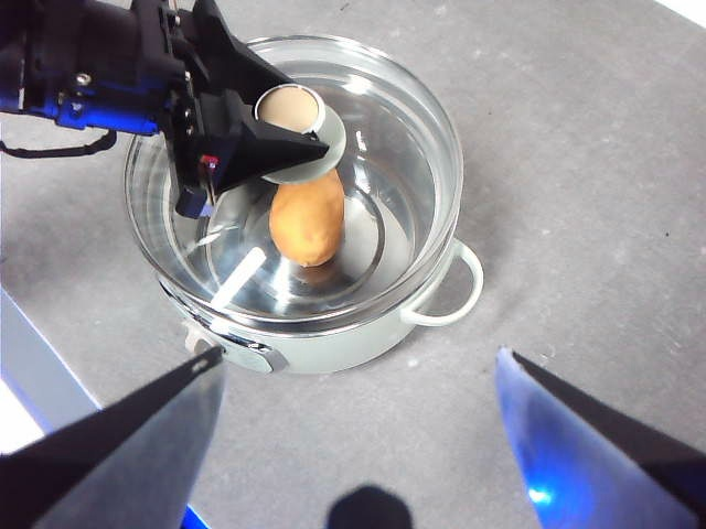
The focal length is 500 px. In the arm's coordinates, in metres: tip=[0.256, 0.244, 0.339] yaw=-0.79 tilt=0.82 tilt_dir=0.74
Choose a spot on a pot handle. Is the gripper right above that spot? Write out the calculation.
Pot handle: pixel (408, 313)
Where the gripper would land: (340, 457)
Offset right in the picture ≈ 0.046 m
Offset up in the picture ≈ 0.087 m
Picture right, in the arm's axes = (cos(yaw), sin(yaw)) = (cos(-0.79), sin(-0.79)) = (0.704, -0.710)
Picture up, in the arm's axes = (-sin(yaw), cos(yaw)) = (0.710, 0.704)
Move = offset right × picture right + offset up × picture up = 0.046 × (0.704, -0.710) + 0.087 × (0.710, 0.704) = (0.094, 0.029) m
New position = tip + move = (0.256, 0.244) + (0.094, 0.029) = (0.350, 0.273) m
Distance to move = √(0.094² + 0.029²) = 0.098 m
Lined up (within 0.02 m)? 0.098 ≥ 0.02, so no
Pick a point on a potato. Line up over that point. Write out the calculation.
Potato: pixel (307, 209)
Where the gripper would land: (340, 457)
Offset right in the picture ≈ -0.033 m
Offset up in the picture ≈ 0.179 m
Picture right, in the arm's axes = (cos(yaw), sin(yaw)) = (cos(-0.79), sin(-0.79)) = (0.704, -0.710)
Picture up, in the arm's axes = (-sin(yaw), cos(yaw)) = (0.710, 0.704)
Move = offset right × picture right + offset up × picture up = -0.033 × (0.704, -0.710) + 0.179 × (0.710, 0.704) = (0.104, 0.149) m
New position = tip + move = (0.256, 0.244) + (0.104, 0.149) = (0.360, 0.393) m
Distance to move = √(0.104² + 0.149²) = 0.182 m
Lined up before moving (within 0.02 m)? 0.182 ≥ 0.02, so no
